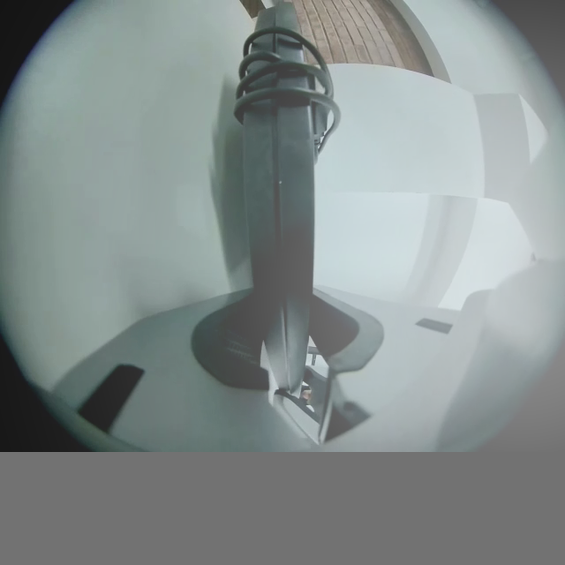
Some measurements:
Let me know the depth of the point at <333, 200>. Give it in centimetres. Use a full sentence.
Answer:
Seen from the camera, the point at <333, 200> lies at a depth of 37.0 cm.
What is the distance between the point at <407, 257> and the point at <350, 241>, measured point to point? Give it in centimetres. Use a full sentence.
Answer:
A string stretched from the point at <407, 257> to the point at <350, 241> would measure 34.2 cm.
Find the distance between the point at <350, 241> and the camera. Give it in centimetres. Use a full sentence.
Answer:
From the viewpoint of this photo, the point at <350, 241> is 42.5 cm away.
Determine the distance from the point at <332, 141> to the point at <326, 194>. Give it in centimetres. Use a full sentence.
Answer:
Between the point at <332, 141> and the point at <326, 194>, the distance is 14.9 cm.
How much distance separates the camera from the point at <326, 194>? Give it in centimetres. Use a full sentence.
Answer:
The point at <326, 194> lies at roughly 36.8 cm from the camera.
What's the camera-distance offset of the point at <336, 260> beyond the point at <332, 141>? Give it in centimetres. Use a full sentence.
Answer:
From the viewpoint, the point at <336, 260> is farther than the point at <332, 141> by approximately 16.9 cm.
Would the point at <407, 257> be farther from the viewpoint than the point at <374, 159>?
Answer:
yes
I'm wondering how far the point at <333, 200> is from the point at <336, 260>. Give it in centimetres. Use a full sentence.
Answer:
The actual distance between the point at <336, 260> and the point at <333, 200> is close to 24.8 cm.
